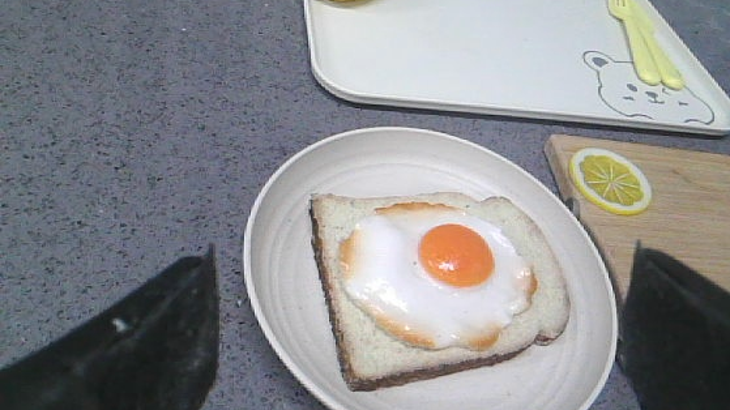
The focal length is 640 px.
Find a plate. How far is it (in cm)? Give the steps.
Position in the image: (506, 408)
Edge pixels: (254, 204), (605, 379)
Span in the image = sqrt((605 - 254)^2 + (379 - 204)^2) = 392 px
Actual span ≈ 19.4 cm
Distance from the camera = focal length * actual span / span in the image = 640 * 19.4 / 392 = 31.7 cm
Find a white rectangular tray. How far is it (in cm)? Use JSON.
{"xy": [479, 29], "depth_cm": 57.5}
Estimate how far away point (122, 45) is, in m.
0.424
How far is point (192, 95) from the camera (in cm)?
40.7
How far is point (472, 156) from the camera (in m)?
0.409
